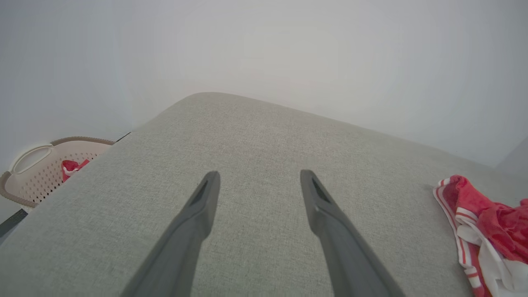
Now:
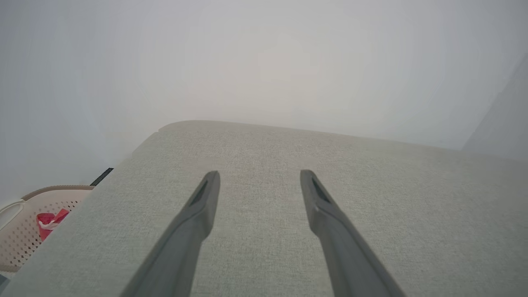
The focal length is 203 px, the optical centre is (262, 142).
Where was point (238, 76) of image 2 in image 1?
[271, 55]
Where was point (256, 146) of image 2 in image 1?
[282, 125]
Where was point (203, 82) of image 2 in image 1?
[235, 57]
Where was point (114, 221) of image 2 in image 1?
[138, 170]
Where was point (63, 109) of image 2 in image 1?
[97, 65]
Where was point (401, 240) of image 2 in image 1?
[424, 241]
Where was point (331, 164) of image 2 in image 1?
[357, 155]
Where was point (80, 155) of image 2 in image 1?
[108, 113]
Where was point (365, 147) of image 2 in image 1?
[395, 145]
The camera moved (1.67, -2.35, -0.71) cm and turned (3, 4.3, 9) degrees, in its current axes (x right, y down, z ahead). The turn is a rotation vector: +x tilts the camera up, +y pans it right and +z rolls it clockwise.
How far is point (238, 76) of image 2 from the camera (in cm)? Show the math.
In image 1: (271, 55)
Lens distortion: small
Without the rotation = (271, 55) rotated by (-3, -4.3, -9) degrees = (243, 68)
Disparity in y = 68 - 76 = -8 px, too small to triangulate
Estimated depth ~ 61.2 cm
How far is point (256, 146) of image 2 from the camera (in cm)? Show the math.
In image 1: (282, 125)
Lens distortion: small
Without the rotation = (282, 125) rotated by (-3, -4.3, -9) degrees = (265, 134)
Disparity in y = 134 - 146 = -12 px
Pixels from centre = 134 - 142 = -8 px
Depth = (focal length * move down - pixels from centre * move ahead) / disparity = (203 * (-2.35) - (-8) * (-0.71)) / (-12) = (-477.05 - 5.68) / (-12) = -482.73 / (-12) = 40.2 cm
